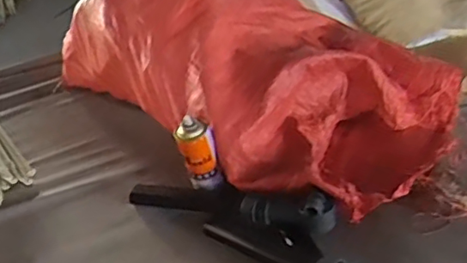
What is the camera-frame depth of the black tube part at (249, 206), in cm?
105.3
